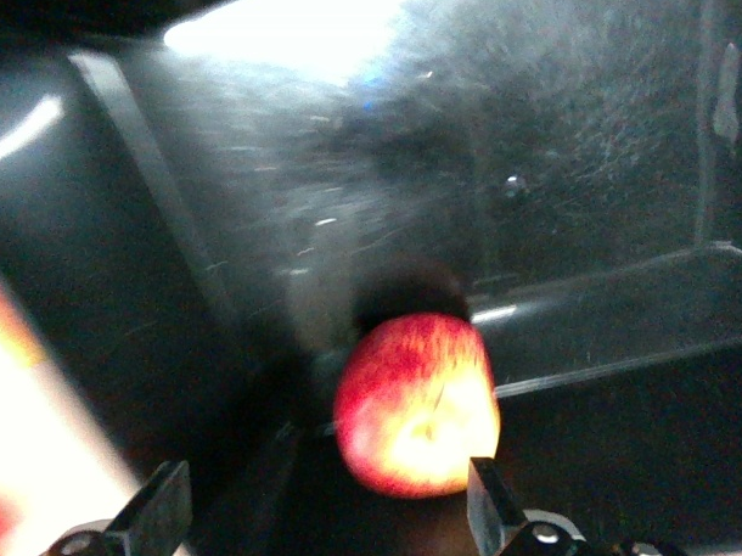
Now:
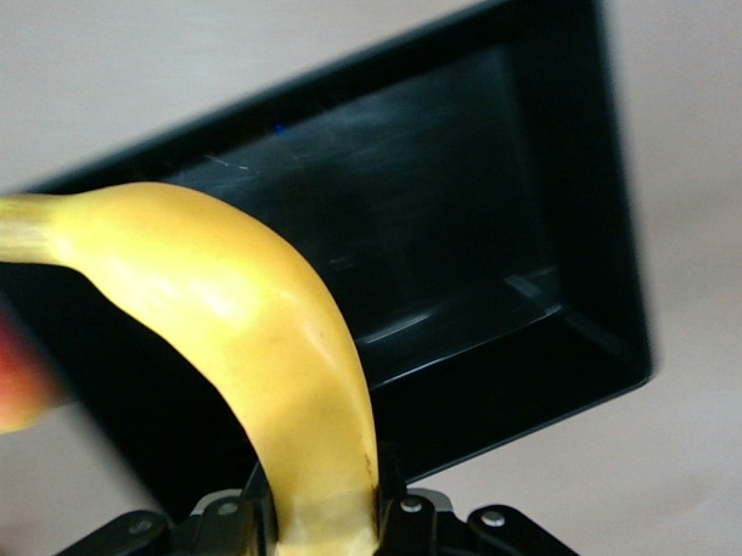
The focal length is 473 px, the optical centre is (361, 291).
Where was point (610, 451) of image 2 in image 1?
out of view
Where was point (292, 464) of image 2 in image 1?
moved
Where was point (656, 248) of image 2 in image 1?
out of view
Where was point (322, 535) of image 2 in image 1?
out of view
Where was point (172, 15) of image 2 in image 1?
out of view
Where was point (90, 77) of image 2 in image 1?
out of view
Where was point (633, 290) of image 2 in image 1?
out of view
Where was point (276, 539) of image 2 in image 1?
moved
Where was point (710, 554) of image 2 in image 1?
out of view
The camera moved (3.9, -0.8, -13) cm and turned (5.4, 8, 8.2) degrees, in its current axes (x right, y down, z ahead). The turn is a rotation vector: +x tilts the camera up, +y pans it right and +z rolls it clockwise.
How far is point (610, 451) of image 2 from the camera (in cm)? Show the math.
Match in image 1: out of view, so can't triangulate
Estimated depth ≈ 45.8 cm
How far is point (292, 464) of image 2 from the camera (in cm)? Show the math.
Match in image 1: it moved, so can't triangulate
Estimated depth ≈ 12.3 cm
